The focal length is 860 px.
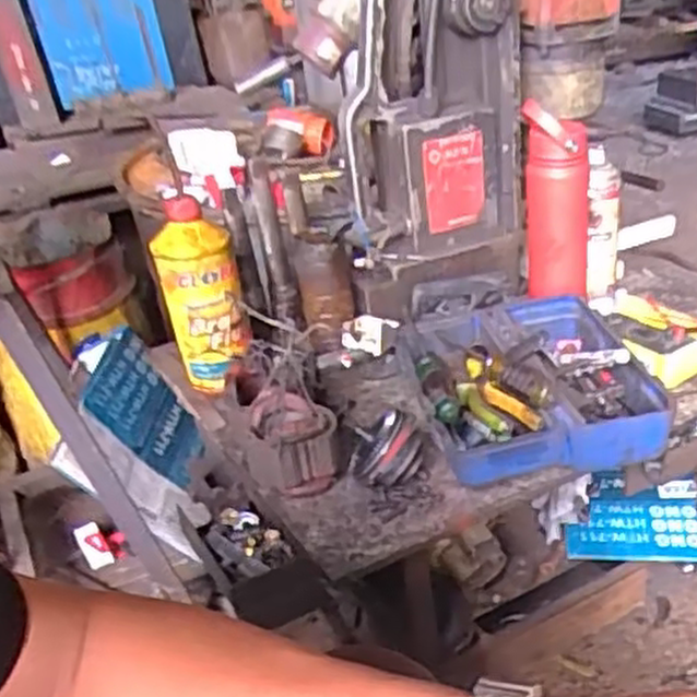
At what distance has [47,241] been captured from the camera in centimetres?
160.2

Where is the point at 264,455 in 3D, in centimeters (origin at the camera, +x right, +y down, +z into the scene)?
(-7.8, 10.7, 85.7)

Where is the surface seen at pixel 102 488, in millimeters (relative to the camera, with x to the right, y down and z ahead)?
(-286, 174, 1072)

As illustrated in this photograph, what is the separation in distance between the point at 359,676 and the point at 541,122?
2.619ft

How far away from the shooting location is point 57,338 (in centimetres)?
136.5

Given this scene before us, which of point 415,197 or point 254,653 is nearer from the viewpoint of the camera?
point 254,653

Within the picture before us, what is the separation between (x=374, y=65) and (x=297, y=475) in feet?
1.73

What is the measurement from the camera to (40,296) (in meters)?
1.33

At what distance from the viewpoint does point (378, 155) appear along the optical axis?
1150mm

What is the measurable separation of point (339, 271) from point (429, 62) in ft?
0.94

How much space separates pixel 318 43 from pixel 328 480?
1.770 feet

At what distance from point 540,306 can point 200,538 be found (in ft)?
1.57

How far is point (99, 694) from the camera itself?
1.263 ft

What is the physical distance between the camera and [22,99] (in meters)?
2.03

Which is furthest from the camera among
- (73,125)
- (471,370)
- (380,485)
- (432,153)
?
(73,125)

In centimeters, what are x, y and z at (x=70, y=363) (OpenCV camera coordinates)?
(-39.7, 3.5, 136.9)

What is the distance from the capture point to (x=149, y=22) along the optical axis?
2.64 metres

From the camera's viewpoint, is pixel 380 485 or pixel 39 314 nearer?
pixel 380 485

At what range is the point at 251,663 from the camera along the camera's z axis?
0.39 meters

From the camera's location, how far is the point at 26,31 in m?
2.02

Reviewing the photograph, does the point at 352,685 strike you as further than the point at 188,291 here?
No

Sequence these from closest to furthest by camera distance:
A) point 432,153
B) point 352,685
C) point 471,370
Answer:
point 352,685 < point 471,370 < point 432,153

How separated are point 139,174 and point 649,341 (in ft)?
2.95
